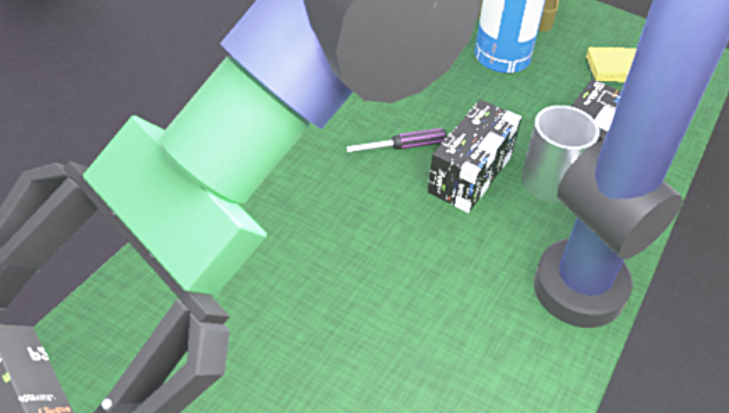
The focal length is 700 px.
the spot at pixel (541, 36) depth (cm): 115
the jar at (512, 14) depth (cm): 100
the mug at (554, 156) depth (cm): 84
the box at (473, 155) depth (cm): 85
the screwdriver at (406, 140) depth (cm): 94
